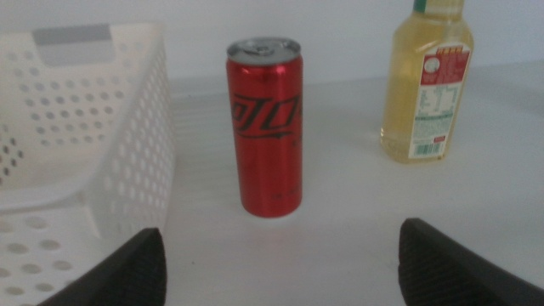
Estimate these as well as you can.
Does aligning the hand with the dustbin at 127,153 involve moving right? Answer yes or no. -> No
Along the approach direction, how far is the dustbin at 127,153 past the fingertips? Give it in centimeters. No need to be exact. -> 11 cm
